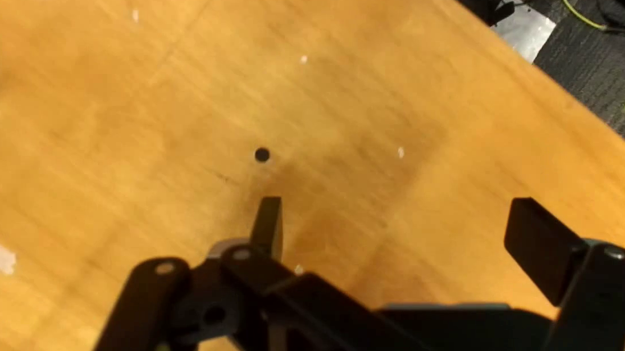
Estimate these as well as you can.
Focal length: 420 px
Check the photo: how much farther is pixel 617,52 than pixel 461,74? ~86.2 cm
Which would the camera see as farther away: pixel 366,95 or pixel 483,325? Pixel 366,95
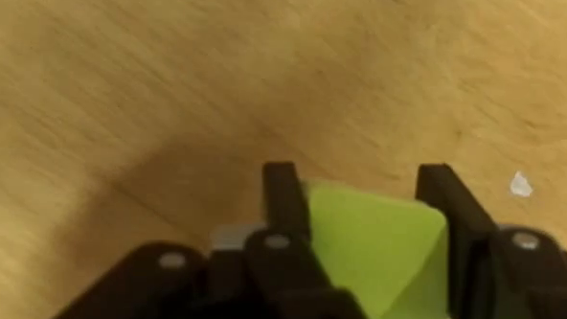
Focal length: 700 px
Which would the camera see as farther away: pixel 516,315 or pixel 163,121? Pixel 163,121
